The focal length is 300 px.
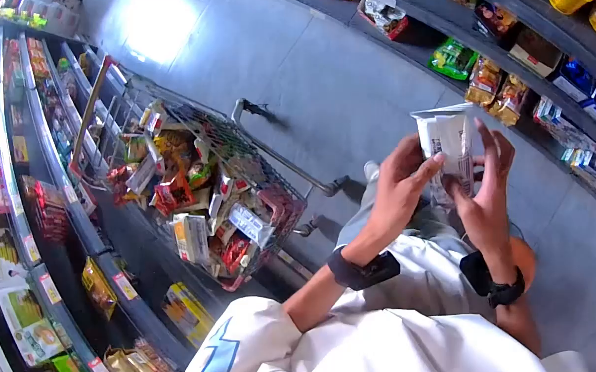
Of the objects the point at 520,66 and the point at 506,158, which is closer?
the point at 506,158

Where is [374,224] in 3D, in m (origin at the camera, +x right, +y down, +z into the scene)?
(0.083, 0.043, 0.323)

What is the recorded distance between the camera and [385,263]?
385mm

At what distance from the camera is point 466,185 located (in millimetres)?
330

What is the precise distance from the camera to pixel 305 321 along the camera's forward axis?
365mm

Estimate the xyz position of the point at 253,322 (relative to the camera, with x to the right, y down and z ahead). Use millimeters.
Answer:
(-53, 156, 317)

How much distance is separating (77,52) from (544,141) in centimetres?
342.9

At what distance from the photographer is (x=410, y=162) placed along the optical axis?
13.10 inches

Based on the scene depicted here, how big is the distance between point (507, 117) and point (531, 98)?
183 mm

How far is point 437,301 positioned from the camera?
37.3cm

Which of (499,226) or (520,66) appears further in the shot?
(520,66)

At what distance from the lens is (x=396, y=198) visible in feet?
1.034

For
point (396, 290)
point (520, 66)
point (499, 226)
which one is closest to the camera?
point (499, 226)

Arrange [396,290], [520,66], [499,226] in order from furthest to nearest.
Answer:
[520,66], [396,290], [499,226]

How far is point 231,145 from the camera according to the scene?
97.2cm

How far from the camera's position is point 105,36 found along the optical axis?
243.3 cm

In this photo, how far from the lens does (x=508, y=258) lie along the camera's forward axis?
279 millimetres

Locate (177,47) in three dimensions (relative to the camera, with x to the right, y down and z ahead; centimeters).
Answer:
(-99.2, -105.7, 208.8)

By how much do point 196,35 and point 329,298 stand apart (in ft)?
7.253

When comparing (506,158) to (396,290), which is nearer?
(506,158)

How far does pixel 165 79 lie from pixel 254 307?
2253 mm

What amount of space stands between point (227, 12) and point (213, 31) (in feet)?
0.674

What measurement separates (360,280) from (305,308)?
0.088 m
